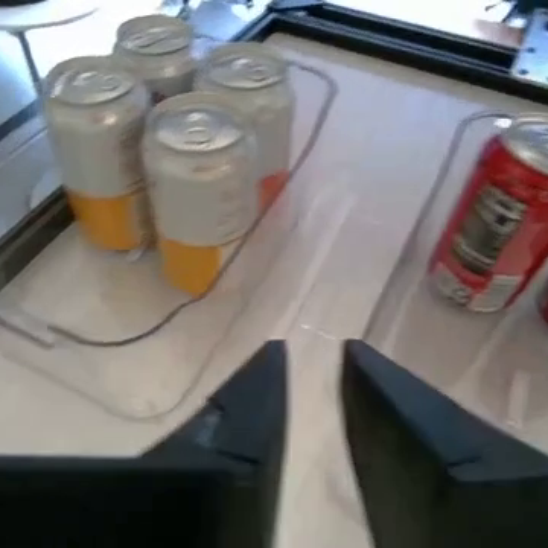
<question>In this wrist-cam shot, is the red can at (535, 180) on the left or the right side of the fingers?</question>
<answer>right</answer>
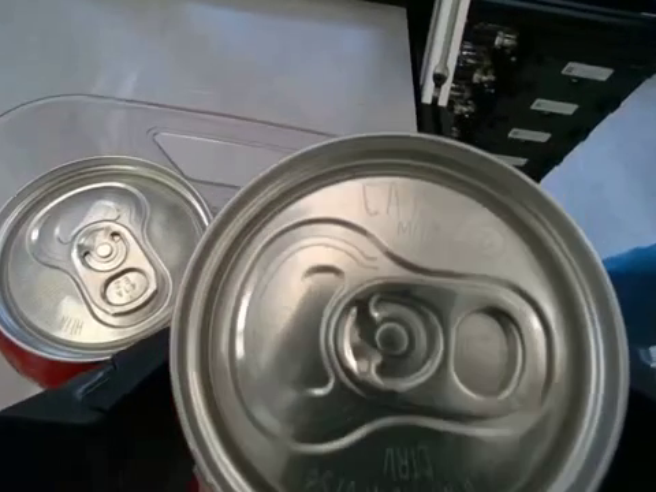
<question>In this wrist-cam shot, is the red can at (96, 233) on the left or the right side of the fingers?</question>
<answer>left</answer>
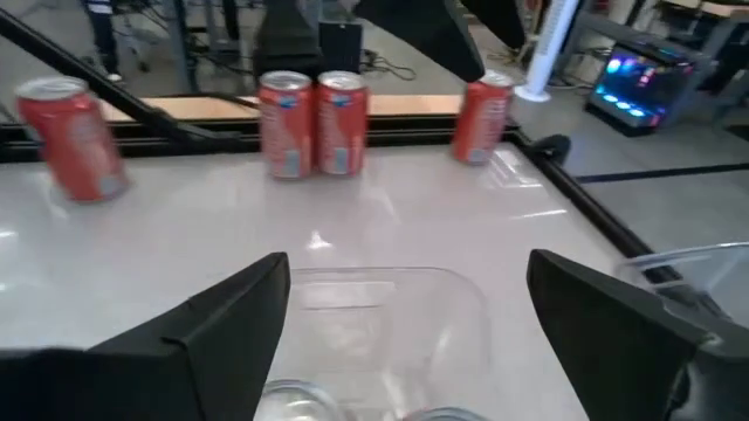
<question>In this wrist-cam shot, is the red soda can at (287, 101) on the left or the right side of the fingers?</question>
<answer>left</answer>
